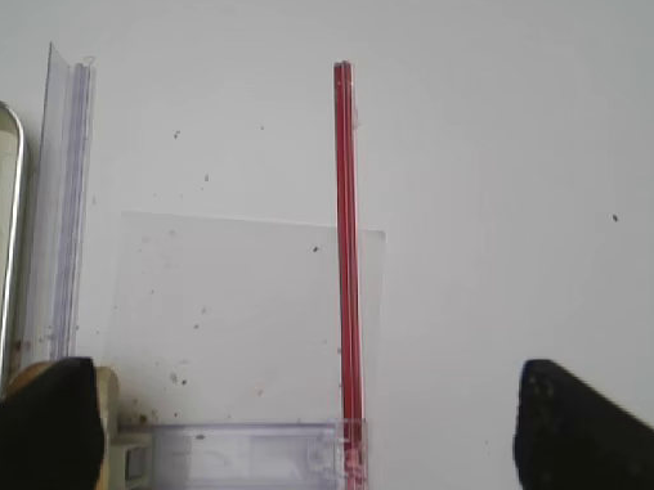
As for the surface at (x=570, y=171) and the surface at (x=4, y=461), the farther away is the surface at (x=570, y=171).
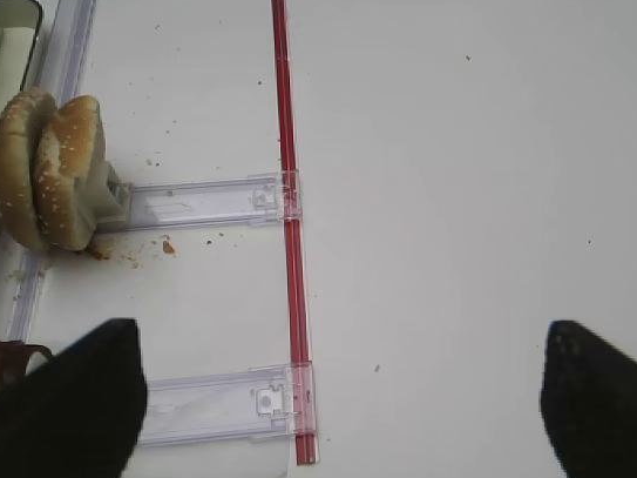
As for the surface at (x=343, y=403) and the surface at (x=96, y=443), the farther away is the surface at (x=343, y=403).
